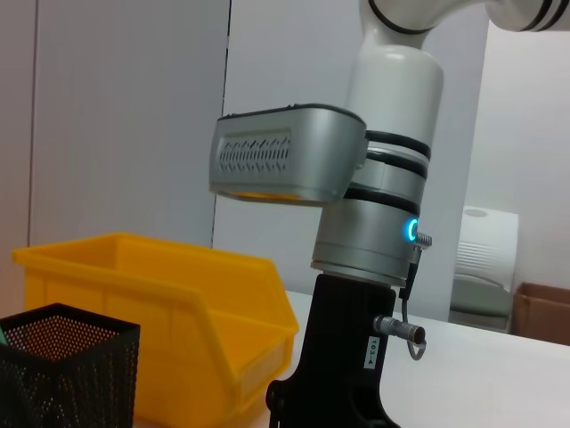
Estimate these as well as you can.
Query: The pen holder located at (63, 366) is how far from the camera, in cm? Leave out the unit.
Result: 28.7
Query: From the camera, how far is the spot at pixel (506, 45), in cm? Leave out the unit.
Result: 279.4
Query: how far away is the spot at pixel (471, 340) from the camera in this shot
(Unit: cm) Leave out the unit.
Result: 71.8
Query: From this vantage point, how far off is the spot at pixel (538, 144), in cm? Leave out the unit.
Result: 279.9
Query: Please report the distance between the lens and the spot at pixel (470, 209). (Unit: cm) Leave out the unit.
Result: 283.0
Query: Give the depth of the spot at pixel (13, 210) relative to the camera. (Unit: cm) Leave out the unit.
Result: 53.3
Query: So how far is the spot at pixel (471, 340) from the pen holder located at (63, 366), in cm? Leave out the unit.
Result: 57.1
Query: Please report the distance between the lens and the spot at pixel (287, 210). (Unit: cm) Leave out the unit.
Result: 89.2
